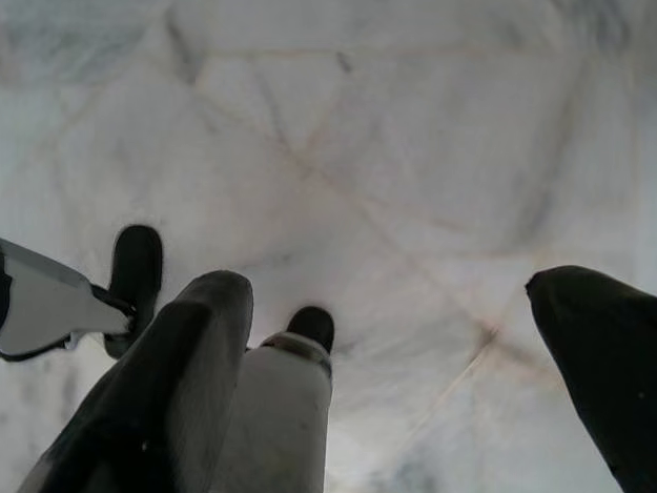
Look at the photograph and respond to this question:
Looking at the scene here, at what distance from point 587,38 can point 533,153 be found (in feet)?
0.63

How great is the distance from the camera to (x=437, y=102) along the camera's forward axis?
0.63m

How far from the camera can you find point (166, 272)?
0.66 m

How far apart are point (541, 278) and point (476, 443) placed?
64.6cm

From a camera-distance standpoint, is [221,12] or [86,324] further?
[221,12]

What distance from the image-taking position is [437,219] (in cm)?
63.7

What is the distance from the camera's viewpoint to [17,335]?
1.182 feet

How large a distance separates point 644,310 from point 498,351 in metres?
0.63

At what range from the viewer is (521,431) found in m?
0.64

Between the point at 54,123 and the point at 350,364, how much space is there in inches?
23.10

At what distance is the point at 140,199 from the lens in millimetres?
648

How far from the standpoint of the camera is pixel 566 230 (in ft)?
2.09

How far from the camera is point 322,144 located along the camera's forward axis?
63.9cm

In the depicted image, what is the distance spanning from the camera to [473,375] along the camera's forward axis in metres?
0.65

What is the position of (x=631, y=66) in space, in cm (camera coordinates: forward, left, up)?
(63.1, -45.6, 27.1)

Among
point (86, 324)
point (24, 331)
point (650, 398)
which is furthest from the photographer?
point (86, 324)

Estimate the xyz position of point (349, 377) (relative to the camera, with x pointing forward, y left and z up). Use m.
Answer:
(0.649, -0.031, -0.200)

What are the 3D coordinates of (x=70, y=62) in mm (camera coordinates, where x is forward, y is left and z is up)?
(640, 396, 282)

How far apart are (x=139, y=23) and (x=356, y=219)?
1.462 feet

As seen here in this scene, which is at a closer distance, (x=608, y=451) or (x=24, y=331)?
(x=608, y=451)

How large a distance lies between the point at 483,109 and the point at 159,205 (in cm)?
51.3

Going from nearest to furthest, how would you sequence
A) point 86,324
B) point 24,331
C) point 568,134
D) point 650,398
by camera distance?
point 650,398, point 24,331, point 86,324, point 568,134

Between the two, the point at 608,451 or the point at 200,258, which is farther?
the point at 200,258
